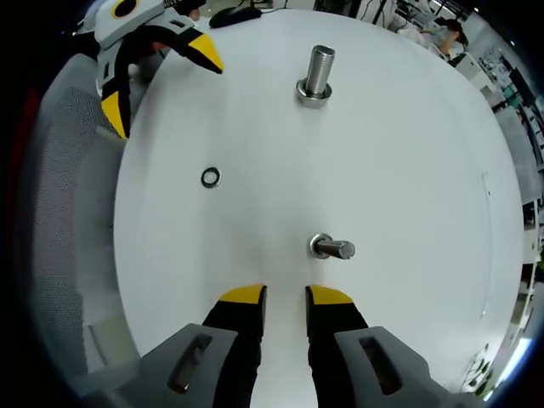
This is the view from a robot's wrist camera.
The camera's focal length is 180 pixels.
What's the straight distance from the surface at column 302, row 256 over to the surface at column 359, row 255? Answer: ~2.0 inches
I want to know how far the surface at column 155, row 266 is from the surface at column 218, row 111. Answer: ~6.5 inches
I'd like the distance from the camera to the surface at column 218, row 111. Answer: ~6.3 inches
